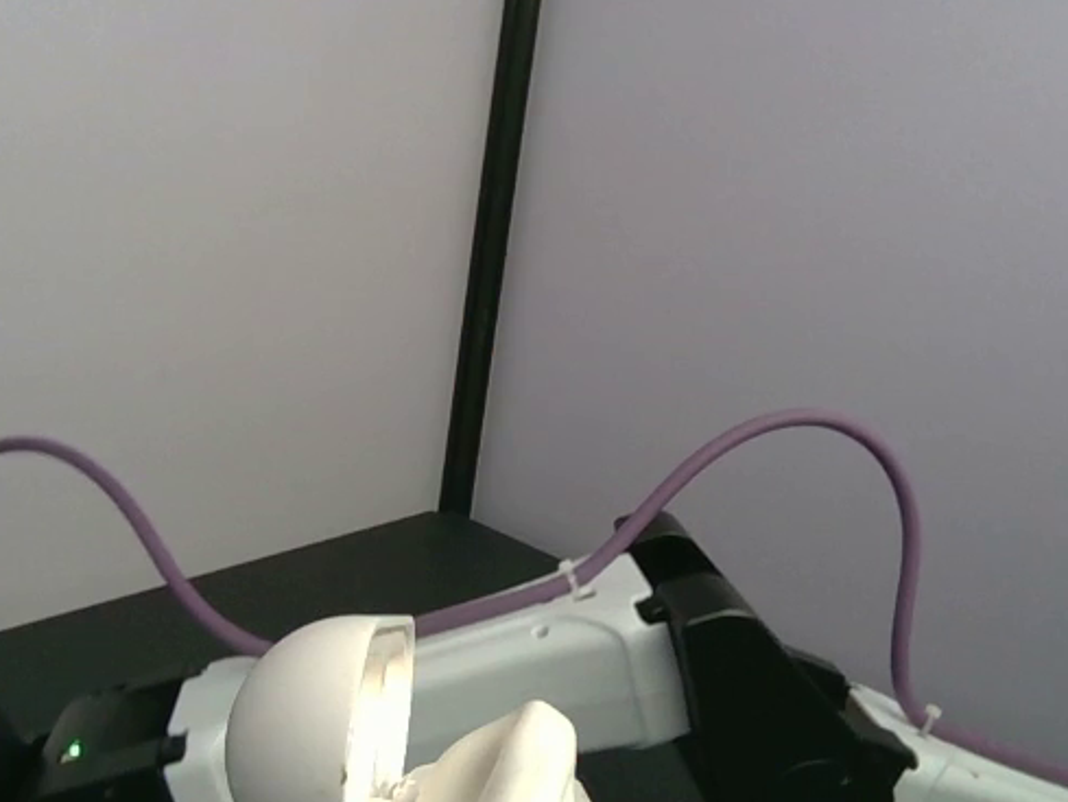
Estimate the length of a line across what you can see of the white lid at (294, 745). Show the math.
Real size ~ 5.5 cm
Opposite edges: (226, 738), (401, 758)
Apparent size = sqrt((401 - 226)**2 + (758 - 738)**2) = 176 px
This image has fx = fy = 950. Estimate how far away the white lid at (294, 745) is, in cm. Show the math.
Depth = focal length * real size / apparent size = 950 * 5.5 / 176 = 29.7 cm
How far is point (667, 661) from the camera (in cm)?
31.9
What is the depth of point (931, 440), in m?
0.798
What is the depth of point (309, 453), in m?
0.956
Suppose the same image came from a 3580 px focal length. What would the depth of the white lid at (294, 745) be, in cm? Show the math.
Depth = focal length * real size / apparent size = 3580 * 5.5 / 176 = 111.9 cm
